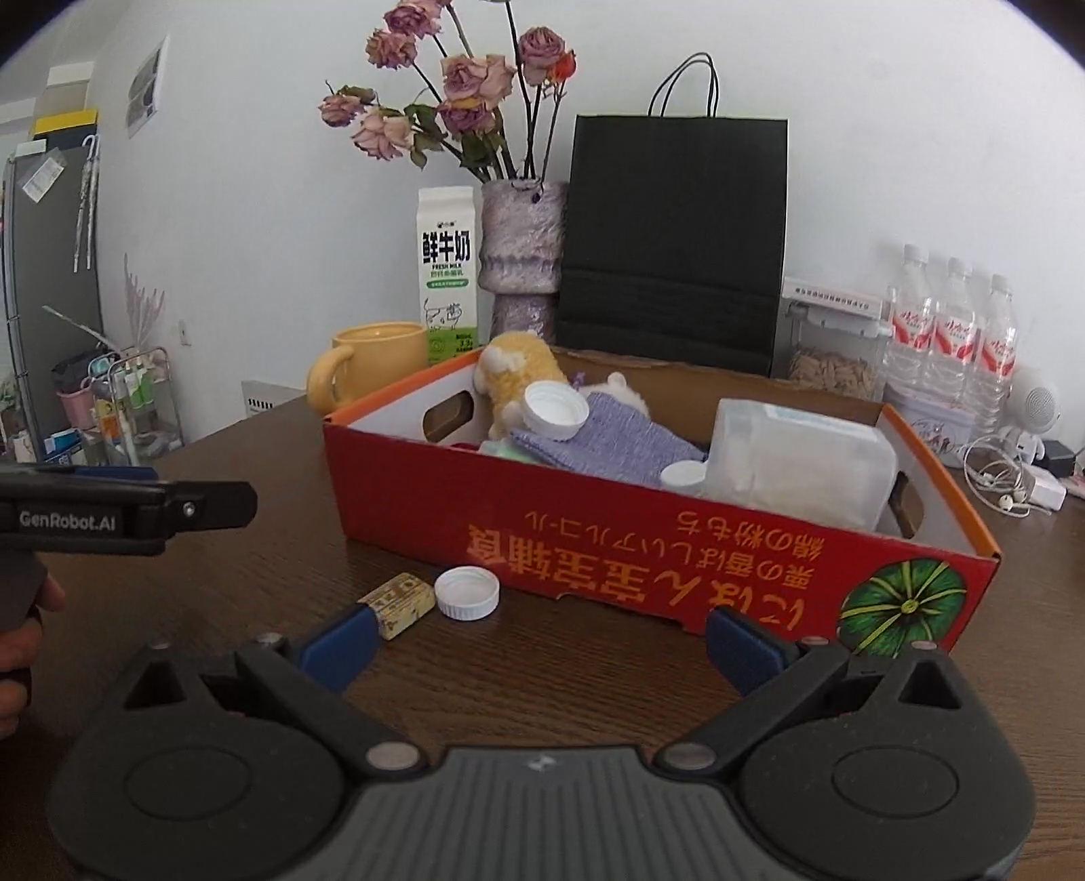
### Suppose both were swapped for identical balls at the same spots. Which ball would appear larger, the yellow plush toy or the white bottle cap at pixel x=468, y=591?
The white bottle cap.

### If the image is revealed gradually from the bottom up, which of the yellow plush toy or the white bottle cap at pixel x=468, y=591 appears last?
The yellow plush toy.

